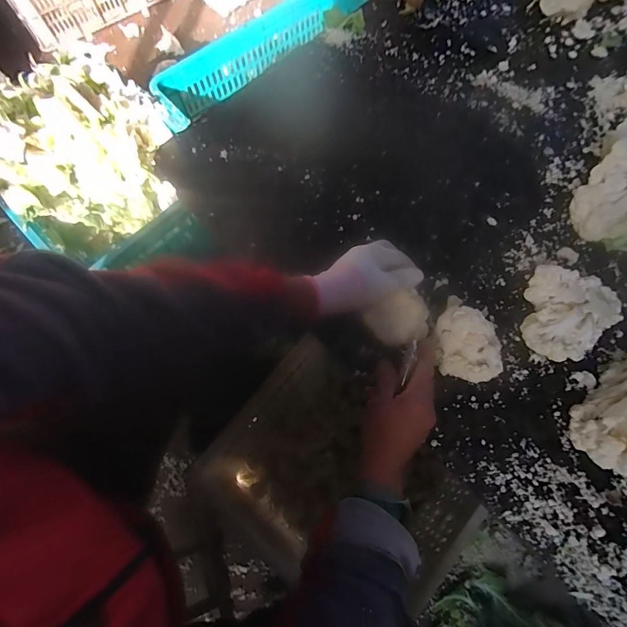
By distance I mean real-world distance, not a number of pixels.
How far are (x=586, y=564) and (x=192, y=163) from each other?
2.549 feet

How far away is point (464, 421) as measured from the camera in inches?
18.26

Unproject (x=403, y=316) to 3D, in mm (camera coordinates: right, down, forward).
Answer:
(109, 6, 452)

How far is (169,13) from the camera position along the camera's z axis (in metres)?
1.465

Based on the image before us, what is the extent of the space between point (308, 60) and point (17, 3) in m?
1.183

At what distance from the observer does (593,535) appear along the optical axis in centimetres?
40.7

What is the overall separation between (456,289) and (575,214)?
18.3 cm

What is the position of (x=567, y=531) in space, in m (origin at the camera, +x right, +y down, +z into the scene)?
(0.295, 0.254, 0.411)

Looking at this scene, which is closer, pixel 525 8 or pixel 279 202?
pixel 279 202

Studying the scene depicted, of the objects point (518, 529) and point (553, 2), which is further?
point (553, 2)

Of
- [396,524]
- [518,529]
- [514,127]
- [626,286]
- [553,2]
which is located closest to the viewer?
[396,524]

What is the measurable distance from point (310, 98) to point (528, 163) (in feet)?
1.231

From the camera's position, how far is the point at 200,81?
954mm

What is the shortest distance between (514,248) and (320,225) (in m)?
0.280

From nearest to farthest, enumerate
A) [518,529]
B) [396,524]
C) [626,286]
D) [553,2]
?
[396,524], [518,529], [626,286], [553,2]

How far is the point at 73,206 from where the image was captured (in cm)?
80.6

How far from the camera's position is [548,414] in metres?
0.455

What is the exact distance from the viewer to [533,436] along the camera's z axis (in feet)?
1.471

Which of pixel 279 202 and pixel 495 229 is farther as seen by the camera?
pixel 279 202

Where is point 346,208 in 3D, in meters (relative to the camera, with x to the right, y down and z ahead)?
(0.051, -0.155, 0.591)

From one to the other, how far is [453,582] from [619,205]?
710mm

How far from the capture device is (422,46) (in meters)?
0.708

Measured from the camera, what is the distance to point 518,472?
0.436 meters
